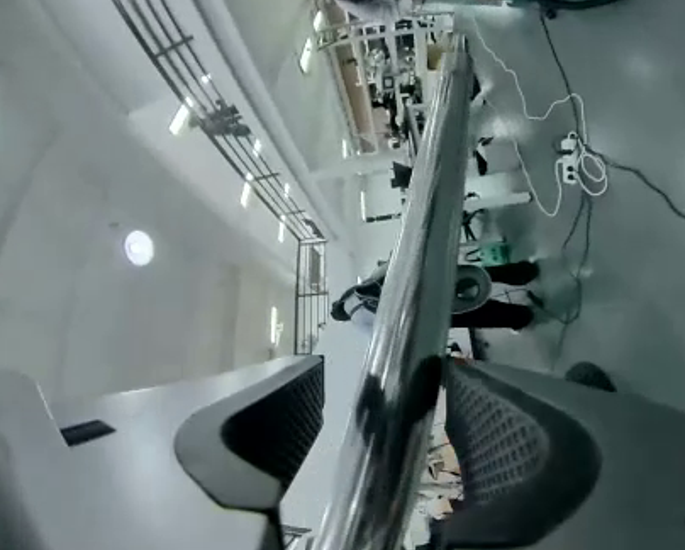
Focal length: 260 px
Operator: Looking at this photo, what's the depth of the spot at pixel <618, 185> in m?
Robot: 0.66 m.
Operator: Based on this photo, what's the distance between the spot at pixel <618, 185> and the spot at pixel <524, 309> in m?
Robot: 1.44 m.
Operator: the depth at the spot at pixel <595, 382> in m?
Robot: 0.96 m.
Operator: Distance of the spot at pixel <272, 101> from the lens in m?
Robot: 2.95 m.
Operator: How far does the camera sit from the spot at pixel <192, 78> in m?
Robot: 2.73 m.
